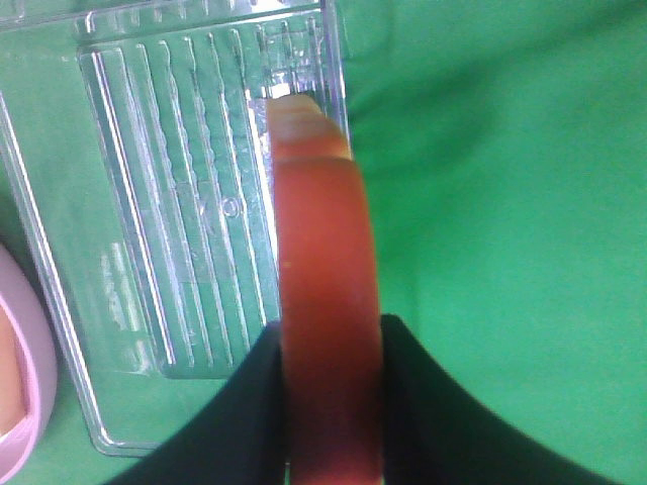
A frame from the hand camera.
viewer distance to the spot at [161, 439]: 29.6 centimeters.
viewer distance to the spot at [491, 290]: 23.0 centimeters.
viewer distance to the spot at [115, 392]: 29.1 centimeters.
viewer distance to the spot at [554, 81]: 19.9 centimeters.
